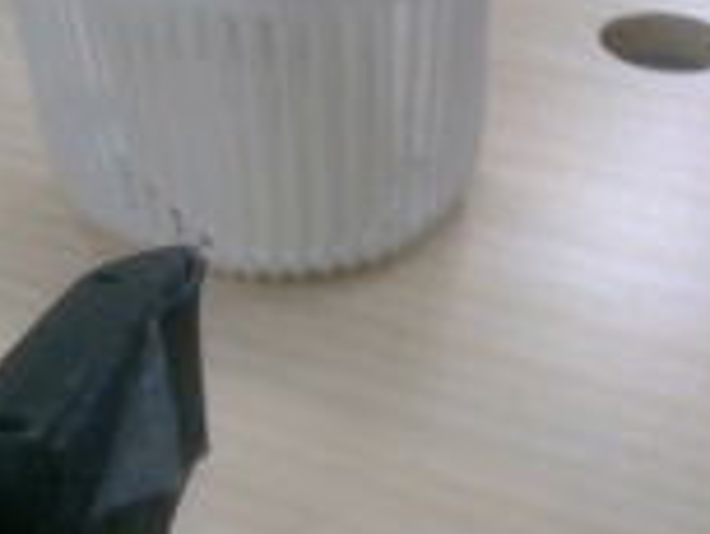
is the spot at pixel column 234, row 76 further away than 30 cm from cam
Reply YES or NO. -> NO
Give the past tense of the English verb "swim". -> The past tense of "swim" is "swam".
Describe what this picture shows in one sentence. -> A dark gripper finger is next to a whitish, vertically ribbed round object on a light wood-look surface with a round hole in it.
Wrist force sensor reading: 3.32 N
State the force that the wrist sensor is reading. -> The wrist sensor reads 3.32 N.
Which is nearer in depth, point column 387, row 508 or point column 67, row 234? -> The closer one is point column 387, row 508.
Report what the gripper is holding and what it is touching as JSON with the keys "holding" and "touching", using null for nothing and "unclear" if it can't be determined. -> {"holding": null, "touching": "unclear"}
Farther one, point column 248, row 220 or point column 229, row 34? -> Point column 248, row 220 is more distant.
